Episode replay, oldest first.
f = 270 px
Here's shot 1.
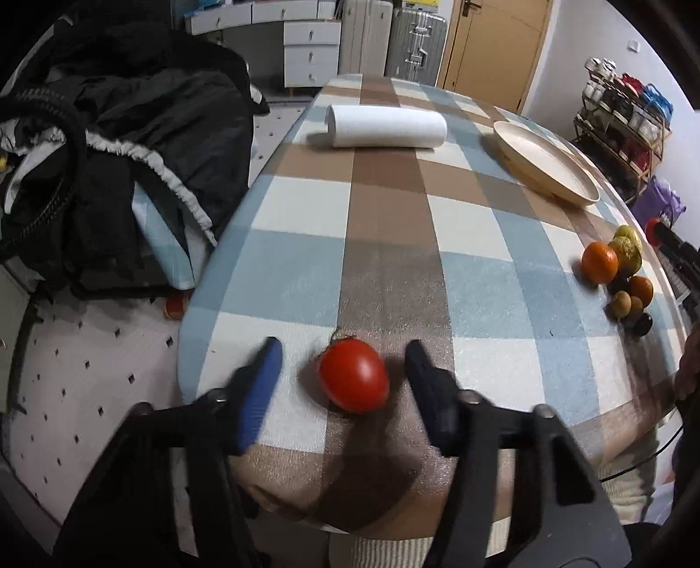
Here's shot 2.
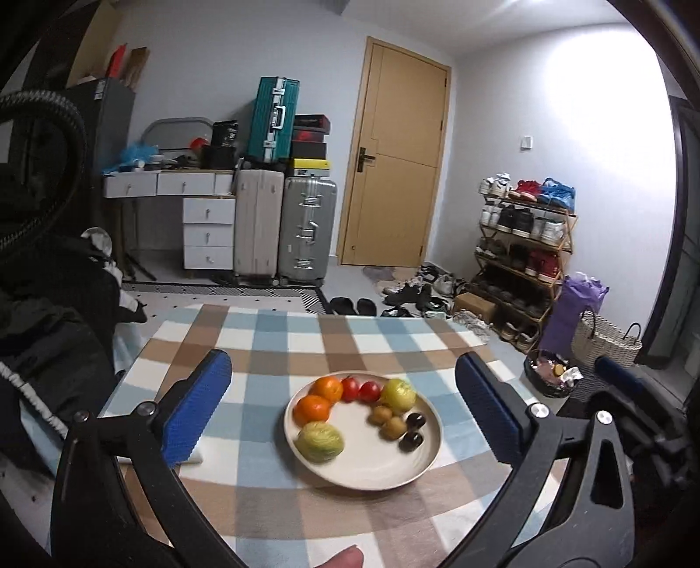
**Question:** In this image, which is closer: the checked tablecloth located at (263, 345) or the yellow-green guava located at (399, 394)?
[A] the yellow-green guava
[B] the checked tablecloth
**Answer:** A

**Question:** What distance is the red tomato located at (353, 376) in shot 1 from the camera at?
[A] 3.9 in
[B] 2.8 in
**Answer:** A

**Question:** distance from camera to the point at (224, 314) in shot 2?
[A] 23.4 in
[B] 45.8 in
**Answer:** A

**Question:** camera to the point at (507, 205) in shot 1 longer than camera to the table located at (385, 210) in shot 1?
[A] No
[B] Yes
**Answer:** B

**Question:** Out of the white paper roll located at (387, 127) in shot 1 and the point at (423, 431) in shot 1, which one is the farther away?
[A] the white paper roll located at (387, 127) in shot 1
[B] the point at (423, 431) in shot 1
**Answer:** A

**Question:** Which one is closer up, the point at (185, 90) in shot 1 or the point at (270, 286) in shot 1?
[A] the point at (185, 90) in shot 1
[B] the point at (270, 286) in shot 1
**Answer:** B

